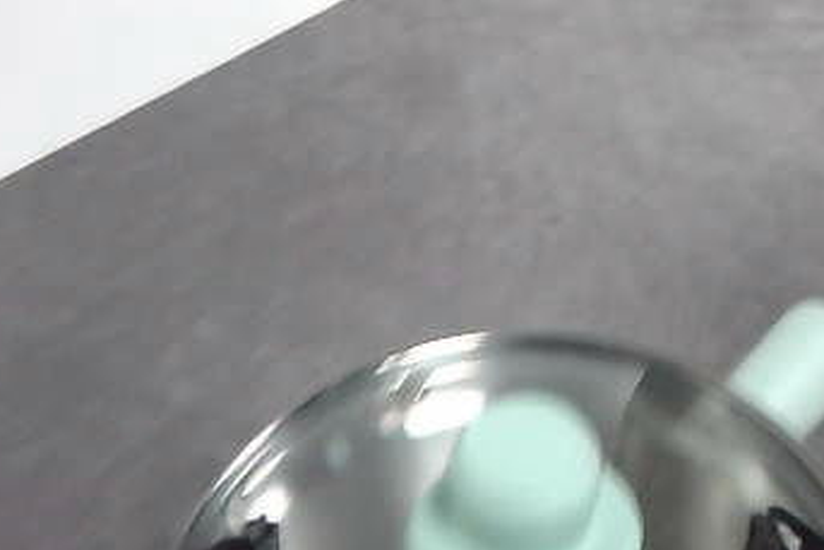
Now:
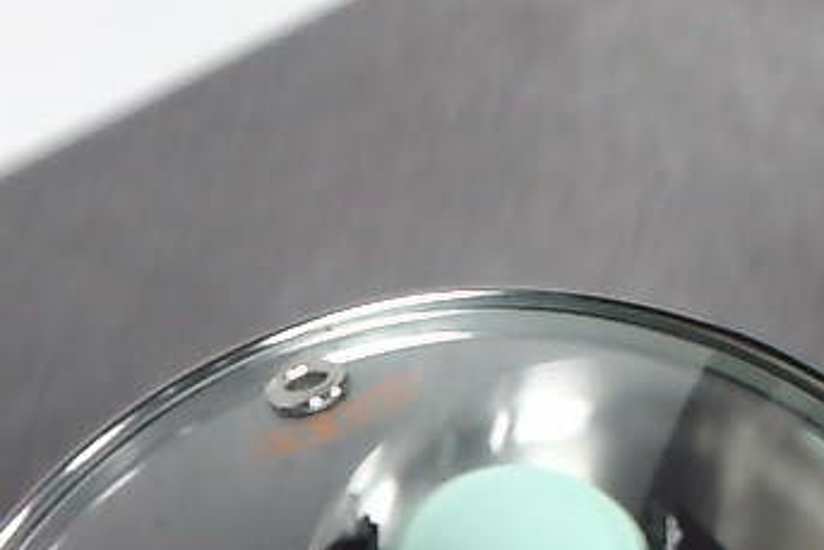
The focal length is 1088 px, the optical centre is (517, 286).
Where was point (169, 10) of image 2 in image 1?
[37, 79]
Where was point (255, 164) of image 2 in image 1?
[135, 227]
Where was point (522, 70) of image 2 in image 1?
[408, 121]
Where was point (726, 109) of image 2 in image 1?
[614, 144]
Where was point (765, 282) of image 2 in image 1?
[665, 304]
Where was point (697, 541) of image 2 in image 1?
on the gripper
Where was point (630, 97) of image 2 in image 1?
[518, 139]
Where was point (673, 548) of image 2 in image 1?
on the gripper
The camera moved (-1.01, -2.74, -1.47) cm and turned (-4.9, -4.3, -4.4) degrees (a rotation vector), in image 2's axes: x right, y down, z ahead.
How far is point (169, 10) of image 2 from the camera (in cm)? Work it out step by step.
Same point in image 1: (37, 79)
Lens distortion: small
Without the rotation = (37, 79) rotated by (4.9, 4.3, 4.4) degrees = (143, -45)
Disparity in y = -45 - 10 = -55 px
Pixels from centre = -45 - 286 = -331 px
Depth = (focal length * move down - pixels from centre * move ahead) / disparity = (1088 * (-2.74) - (-331) * (-1.47)) / (-55) = (-2981.12 - 486.57) / (-55) = -3467.69 / (-55) = 63.0 cm
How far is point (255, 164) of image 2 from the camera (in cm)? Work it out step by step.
Same point in image 1: (135, 227)
Lens distortion: small
Without the rotation = (135, 227) rotated by (4.9, 4.3, 4.4) degrees = (230, 110)
Disparity in y = 110 - 164 = -54 px
Pixels from centre = 110 - 286 = -176 px
Depth = (focal length * move down - pixels from centre * move ahead) / disparity = (1088 * (-2.74) - (-176) * (-1.47)) / (-54) = (-2981.12 - 258.72) / (-54) = -3239.84 / (-54) = 60.0 cm
